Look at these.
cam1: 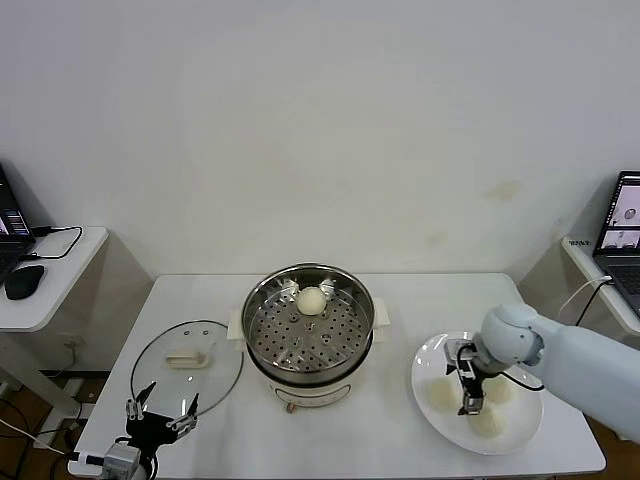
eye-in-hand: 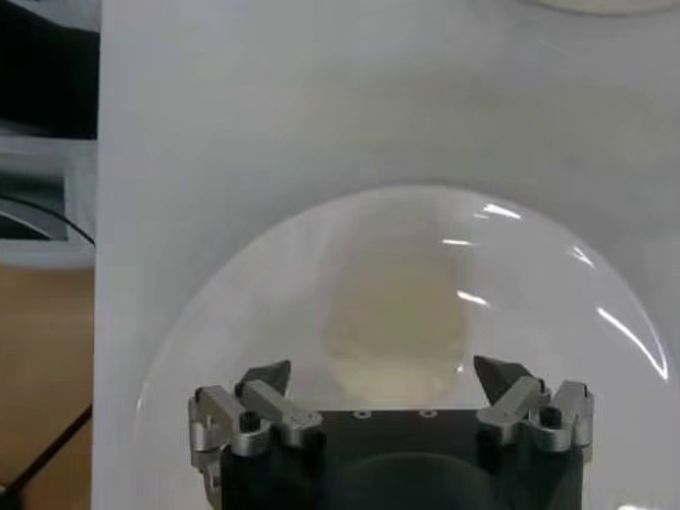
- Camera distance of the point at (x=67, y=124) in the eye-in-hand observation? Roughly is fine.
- 73 cm or so.
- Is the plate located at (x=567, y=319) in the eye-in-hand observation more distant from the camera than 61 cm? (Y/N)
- N.
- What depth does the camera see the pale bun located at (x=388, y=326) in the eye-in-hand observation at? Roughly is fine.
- Somewhere near 26 cm.
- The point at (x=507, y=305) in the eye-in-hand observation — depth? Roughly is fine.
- Around 26 cm.
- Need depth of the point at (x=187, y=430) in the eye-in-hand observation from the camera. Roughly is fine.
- Looks like 25 cm.
